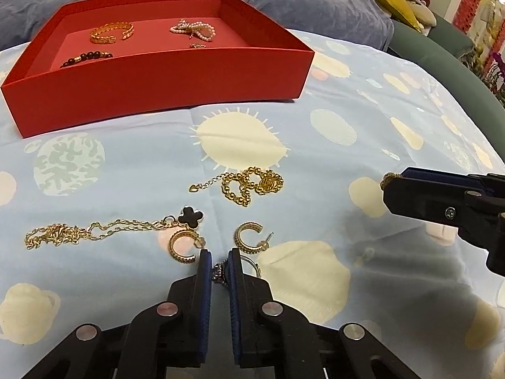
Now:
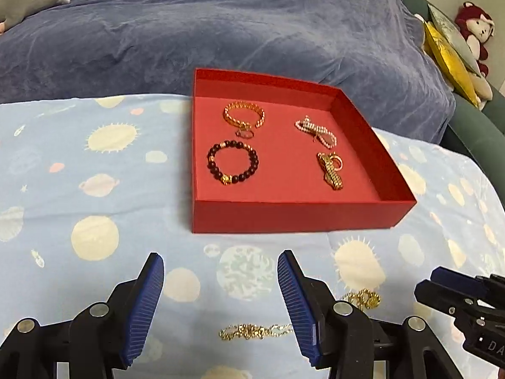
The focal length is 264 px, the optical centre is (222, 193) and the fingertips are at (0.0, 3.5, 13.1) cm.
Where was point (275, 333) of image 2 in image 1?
[94, 235]
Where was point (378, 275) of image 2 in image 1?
[275, 150]
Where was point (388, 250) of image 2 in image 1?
[292, 123]
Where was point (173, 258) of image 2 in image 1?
out of view
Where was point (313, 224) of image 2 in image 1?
[167, 99]
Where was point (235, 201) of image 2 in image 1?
[53, 72]
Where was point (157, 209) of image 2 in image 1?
out of view
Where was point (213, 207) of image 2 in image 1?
[30, 89]
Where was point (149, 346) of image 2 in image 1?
out of view
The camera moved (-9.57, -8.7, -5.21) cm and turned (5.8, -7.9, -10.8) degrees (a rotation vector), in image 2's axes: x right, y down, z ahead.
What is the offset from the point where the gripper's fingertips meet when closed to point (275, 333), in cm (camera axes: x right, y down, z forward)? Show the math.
Match in image 1: (94, 235)
Lens distortion: too large to triangulate
Depth ≈ 18.5 cm
Right of the camera ≈ 4.2 cm
Down from the camera ≈ 11.0 cm
From the fingertips = (right, down, depth) - fingertips = (4.2, 11.0, 18.5) - (0.0, 3.5, 13.1) = (4.2, 7.5, 5.4) cm
If I closed now, would that point be between the fingertips? no
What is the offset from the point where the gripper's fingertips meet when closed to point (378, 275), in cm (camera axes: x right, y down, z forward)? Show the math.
Match in image 1: (275, 150)
Lens distortion: too large to triangulate
Depth ≈ 22.9 cm
Right of the camera ≈ 16.3 cm
Down from the camera ≈ 8.5 cm
From the fingertips = (right, down, depth) - fingertips = (16.3, 8.5, 22.9) - (0.0, 3.5, 13.1) = (16.3, 5.0, 9.8) cm
If I closed now, would that point be between the fingertips? no
